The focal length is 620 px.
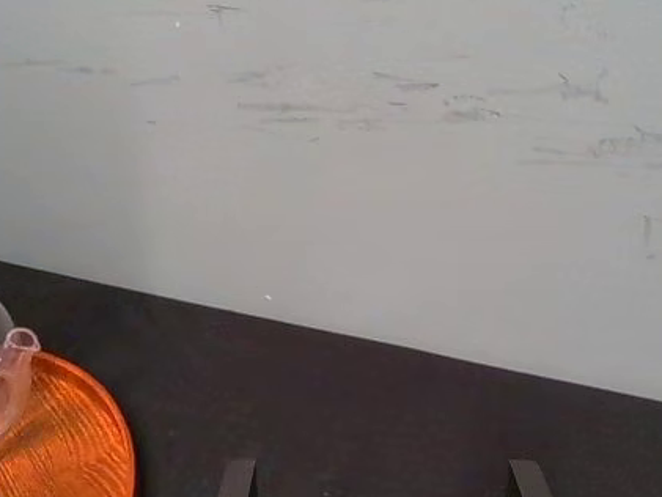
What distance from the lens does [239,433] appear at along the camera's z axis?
364 mm

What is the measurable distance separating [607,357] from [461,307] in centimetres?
10.0

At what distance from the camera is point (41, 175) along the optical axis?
0.523m

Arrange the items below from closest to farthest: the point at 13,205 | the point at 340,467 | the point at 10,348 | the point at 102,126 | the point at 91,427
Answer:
the point at 10,348
the point at 340,467
the point at 91,427
the point at 102,126
the point at 13,205

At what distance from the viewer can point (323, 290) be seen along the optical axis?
0.454 m

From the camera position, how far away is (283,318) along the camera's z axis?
1.571 feet

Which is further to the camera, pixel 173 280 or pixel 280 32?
pixel 173 280

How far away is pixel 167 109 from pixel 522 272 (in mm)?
267

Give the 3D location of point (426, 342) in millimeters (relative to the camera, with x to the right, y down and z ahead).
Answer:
(69, 67, 436)

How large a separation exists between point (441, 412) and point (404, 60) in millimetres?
213

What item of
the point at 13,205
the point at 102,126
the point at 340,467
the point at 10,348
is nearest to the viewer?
the point at 10,348

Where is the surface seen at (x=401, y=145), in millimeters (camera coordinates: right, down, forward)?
(44, -63, 389)

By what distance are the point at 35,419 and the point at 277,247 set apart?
192mm

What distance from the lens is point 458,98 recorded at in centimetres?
36.4

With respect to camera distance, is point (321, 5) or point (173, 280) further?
point (173, 280)

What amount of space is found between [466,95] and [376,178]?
0.078 meters

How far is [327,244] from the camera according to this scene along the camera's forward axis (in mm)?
437

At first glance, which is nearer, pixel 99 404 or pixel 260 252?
pixel 99 404

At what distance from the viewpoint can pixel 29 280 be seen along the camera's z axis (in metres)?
0.556

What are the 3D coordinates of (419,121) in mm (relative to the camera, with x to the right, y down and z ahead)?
(54, -76, 379)

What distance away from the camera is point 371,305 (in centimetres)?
44.3

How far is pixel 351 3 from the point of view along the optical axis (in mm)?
368

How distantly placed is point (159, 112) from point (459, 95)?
0.701ft
